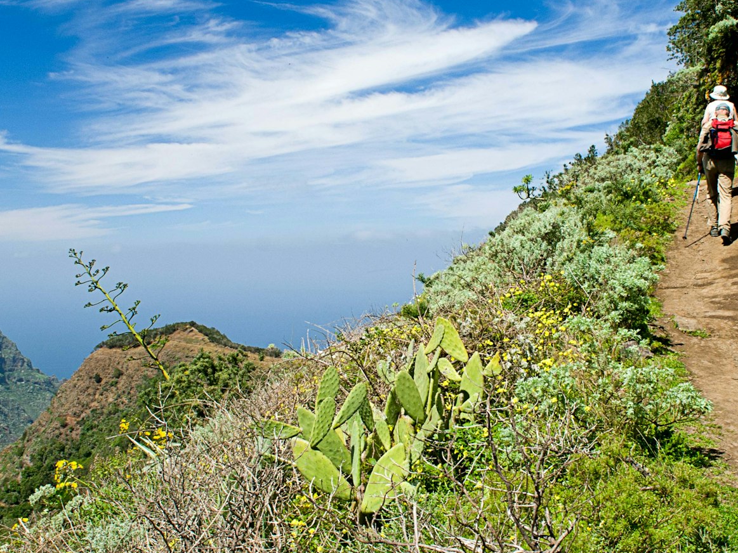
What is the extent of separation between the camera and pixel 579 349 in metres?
6.49

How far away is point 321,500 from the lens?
4642 millimetres

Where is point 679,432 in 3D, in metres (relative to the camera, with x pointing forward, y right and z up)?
(5.38, 2.64, -1.32)

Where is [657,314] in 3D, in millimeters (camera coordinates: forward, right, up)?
(8386, 3843, -497)

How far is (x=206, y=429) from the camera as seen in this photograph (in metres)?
6.54

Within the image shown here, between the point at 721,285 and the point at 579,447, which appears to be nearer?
the point at 579,447

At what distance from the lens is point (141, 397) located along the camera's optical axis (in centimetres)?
920

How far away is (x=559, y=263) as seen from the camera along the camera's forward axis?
9.12 m

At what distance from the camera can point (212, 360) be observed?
13.5 metres

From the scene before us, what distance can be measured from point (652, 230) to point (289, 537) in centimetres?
1013

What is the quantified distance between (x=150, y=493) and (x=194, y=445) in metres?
1.27

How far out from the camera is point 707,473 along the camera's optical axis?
4.87m

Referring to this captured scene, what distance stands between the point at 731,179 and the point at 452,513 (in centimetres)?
948

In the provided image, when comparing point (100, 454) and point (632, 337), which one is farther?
point (100, 454)

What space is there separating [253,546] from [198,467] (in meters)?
1.48

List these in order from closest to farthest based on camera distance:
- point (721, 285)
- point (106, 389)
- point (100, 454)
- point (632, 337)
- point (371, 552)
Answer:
point (371, 552), point (632, 337), point (721, 285), point (100, 454), point (106, 389)

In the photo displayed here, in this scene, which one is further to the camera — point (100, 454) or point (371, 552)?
point (100, 454)

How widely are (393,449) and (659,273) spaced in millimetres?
7051

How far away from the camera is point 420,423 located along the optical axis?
5.30 meters

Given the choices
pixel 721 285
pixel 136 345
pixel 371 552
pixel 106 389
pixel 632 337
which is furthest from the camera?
pixel 106 389

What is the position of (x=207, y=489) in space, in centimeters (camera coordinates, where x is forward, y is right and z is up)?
(468, -111, -148)

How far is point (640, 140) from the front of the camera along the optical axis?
75.8ft

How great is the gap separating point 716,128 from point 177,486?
31.7 ft
